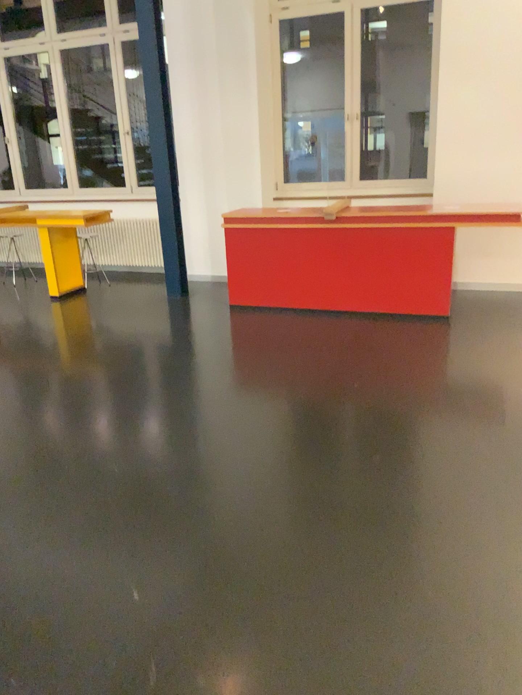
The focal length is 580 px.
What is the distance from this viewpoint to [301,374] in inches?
150

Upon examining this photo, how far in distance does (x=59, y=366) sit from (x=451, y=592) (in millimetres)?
3109

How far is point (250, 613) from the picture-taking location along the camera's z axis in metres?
1.88

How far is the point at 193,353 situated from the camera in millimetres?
4289

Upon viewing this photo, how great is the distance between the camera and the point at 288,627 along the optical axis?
1.82 meters

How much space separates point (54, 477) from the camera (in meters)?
2.74

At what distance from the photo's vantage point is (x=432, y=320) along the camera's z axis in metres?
4.84

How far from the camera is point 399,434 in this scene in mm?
2986

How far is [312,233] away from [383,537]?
3217 millimetres

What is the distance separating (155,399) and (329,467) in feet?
4.28

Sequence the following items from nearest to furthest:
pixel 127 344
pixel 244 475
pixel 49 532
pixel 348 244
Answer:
pixel 49 532 → pixel 244 475 → pixel 127 344 → pixel 348 244

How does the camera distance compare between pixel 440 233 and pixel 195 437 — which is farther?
pixel 440 233

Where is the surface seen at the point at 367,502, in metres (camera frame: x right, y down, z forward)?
(0.45, 0.69, 2.43)

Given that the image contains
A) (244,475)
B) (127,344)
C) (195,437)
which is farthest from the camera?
(127,344)

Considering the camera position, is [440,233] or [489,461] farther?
[440,233]

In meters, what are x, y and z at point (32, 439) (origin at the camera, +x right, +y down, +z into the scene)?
(-1.22, 0.54, 3.11)

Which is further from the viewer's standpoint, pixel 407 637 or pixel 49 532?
pixel 49 532

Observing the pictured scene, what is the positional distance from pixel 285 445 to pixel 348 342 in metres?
1.63

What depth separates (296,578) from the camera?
2027 millimetres

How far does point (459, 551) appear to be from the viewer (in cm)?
212

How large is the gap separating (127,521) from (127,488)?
246 millimetres

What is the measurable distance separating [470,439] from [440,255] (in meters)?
2.21

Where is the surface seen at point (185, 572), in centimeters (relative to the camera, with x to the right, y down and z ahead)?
(-27, 84, 208)
